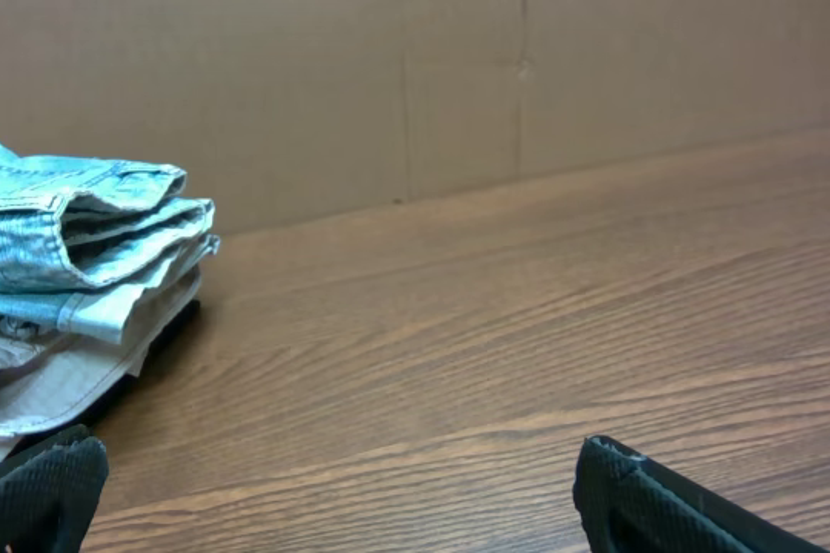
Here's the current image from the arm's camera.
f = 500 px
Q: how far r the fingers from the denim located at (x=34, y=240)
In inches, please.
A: 8.6 inches
